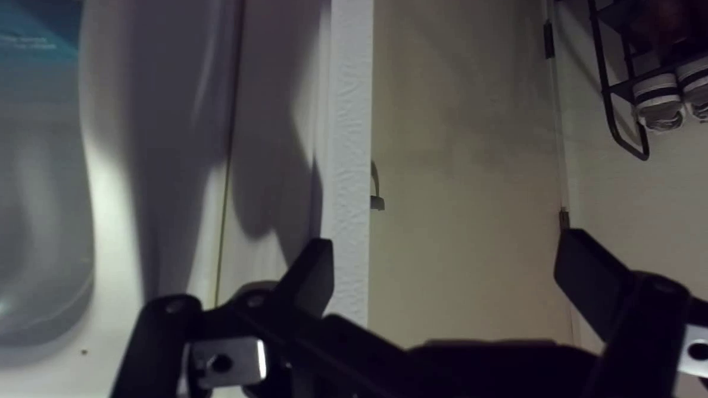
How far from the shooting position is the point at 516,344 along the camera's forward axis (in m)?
0.098

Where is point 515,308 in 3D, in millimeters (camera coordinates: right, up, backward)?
(427, -289, -1146)

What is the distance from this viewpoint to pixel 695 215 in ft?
3.582

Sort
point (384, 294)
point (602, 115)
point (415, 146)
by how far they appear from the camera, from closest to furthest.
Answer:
point (384, 294) < point (415, 146) < point (602, 115)

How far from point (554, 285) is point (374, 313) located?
716 mm

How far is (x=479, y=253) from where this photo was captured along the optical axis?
107.8cm

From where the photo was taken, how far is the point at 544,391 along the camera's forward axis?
83 millimetres

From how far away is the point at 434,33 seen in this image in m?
1.094

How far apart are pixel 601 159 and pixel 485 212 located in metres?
0.470

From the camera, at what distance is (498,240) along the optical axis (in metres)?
1.139

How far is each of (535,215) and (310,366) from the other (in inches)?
51.20

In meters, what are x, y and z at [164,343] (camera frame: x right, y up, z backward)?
(-0.040, -0.031, -0.094)

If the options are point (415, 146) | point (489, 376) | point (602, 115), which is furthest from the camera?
point (602, 115)

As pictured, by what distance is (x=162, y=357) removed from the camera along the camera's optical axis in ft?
0.294

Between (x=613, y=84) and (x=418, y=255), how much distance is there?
0.687m

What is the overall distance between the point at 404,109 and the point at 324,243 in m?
0.868

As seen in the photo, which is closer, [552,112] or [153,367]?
[153,367]

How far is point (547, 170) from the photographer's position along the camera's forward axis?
1367mm

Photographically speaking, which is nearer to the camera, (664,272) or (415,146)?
(415,146)

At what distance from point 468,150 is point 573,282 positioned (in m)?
0.998

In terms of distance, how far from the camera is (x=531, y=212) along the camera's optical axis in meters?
1.265

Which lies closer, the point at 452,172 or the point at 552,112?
the point at 452,172

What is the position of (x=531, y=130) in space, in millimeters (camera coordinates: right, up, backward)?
(544, 210, -1335)
